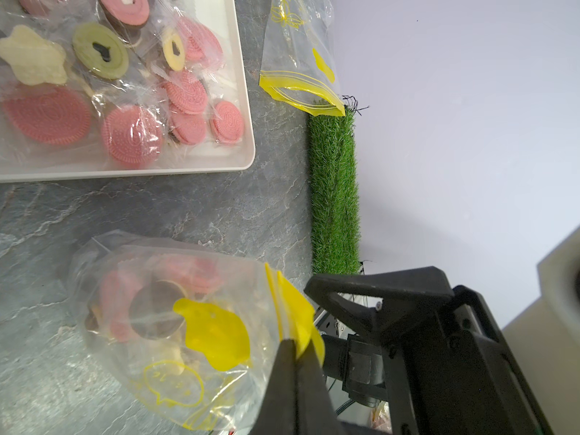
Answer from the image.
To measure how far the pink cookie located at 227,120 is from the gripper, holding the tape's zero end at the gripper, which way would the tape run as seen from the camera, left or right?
Left

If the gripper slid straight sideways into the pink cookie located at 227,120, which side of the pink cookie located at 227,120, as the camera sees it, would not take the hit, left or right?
Left

